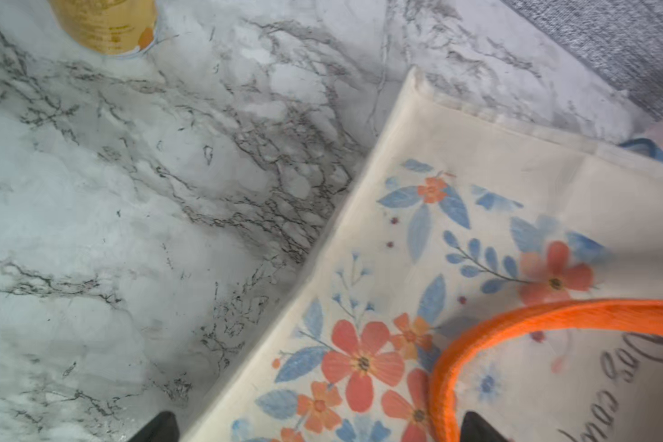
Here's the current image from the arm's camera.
The gripper should back off from the cloth at <496, 213>; which way should it move sideways?
left
Pretend the robot grabs the yellow can at <106, 12> and brings it to the cloth at <496, 213>. Does the gripper carry it left or right in the frame?
right
Down or up: in the picture, where is the cloth at <496, 213> compared with the yellow can at <106, 12>?
down
